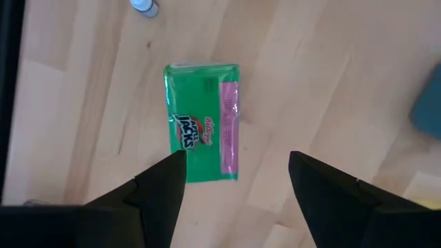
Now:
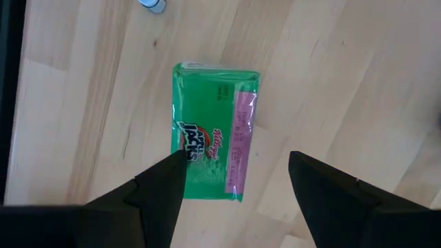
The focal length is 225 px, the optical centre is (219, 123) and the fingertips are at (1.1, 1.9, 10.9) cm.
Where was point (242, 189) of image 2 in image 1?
[237, 168]
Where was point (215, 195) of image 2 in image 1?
[212, 177]
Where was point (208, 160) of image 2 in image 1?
[203, 145]
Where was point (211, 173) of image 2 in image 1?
[206, 158]
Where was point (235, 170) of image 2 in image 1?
[228, 151]
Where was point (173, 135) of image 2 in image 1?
[171, 128]
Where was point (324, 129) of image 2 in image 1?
[307, 123]
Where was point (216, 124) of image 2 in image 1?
[206, 113]
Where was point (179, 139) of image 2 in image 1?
[176, 130]
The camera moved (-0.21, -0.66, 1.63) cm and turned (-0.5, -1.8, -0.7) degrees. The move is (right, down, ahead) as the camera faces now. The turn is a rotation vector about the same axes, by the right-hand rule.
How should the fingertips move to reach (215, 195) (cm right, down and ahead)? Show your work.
In image 1: (212, 177)
Lens distortion: small
With the camera's turn undone = (212, 177) rotated by (0.5, 1.8, 0.7) degrees = (218, 175)
Shift in y = 175 - 195 = -20 px
Pixels from centre = 175 - 123 = 52 px
Depth = (focal length * move down - pixels from centre * move ahead) / shift = (225 * (-0.66) - 52 * 1.63) / (-20) = (-148.5 - 84.76) / (-20) = -233.26 / (-20) = 11.7 cm
Right of the camera = (x - centre x) * depth / focal length = (215 - 219) * 11.7 / 225 = -0.2 cm
Down from the camera = (y - centre y) * depth / focal length = (195 - 123) * 11.7 / 225 = 3.7 cm
From the fingertips = (right, down, depth) - fingertips = (-0.2, 3.7, 11.7) - (1.1, 1.9, 10.9) = (-1.3, 1.8, 0.8) cm
Would closing now pinch that exact spot? no
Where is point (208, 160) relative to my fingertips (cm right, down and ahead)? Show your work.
In image 1: (203, 145)
Lens distortion: small
With the camera's turn undone = (203, 145) rotated by (0.5, 1.8, 0.7) degrees = (210, 143)
Shift in y = 143 - 160 = -17 px
Pixels from centre = 143 - 123 = 20 px
Depth = (focal length * move down - pixels from centre * move ahead) / shift = (225 * (-0.66) - 20 * 1.63) / (-17) = (-148.5 - 32.6) / (-17) = -181.1 / (-17) = 10.7 cm
Right of the camera = (x - centre x) * depth / focal length = (208 - 219) * 10.7 / 225 = -0.5 cm
Down from the camera = (y - centre y) * depth / focal length = (160 - 123) * 10.7 / 225 = 1.8 cm
From the fingertips = (right, down, depth) - fingertips = (-0.5, 1.8, 10.7) - (1.1, 1.9, 10.9) = (-1.6, -0.1, -0.2) cm
Would closing now pinch that exact spot? yes
